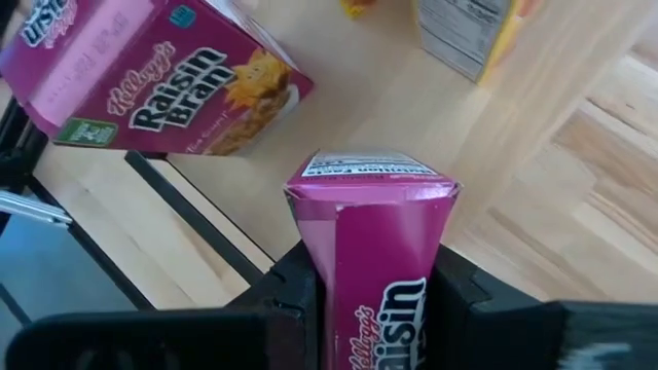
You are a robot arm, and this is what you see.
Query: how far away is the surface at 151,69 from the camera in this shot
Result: approximately 11.7 cm
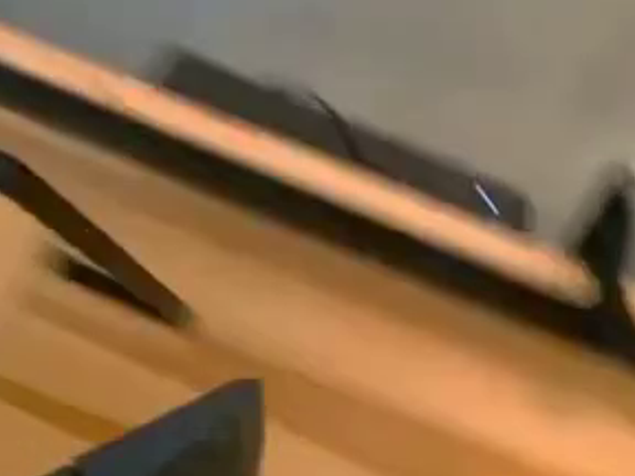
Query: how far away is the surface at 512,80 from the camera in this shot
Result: approximately 130.6 cm
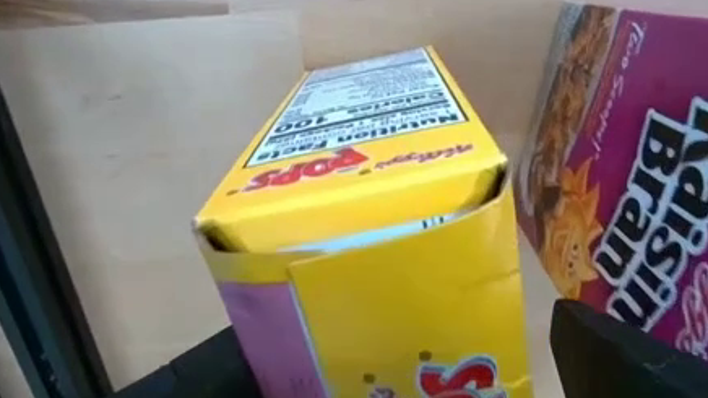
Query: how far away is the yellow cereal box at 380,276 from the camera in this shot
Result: approximately 6.6 cm
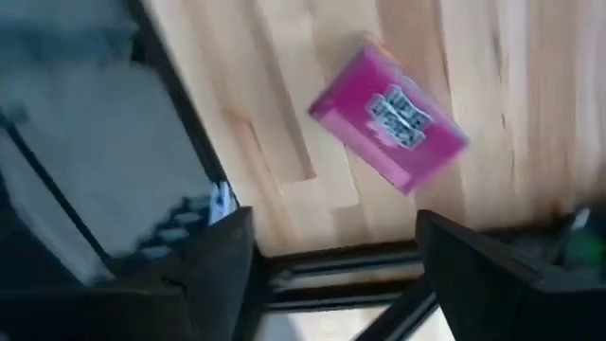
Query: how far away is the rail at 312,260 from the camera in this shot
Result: approximately 34.4 cm
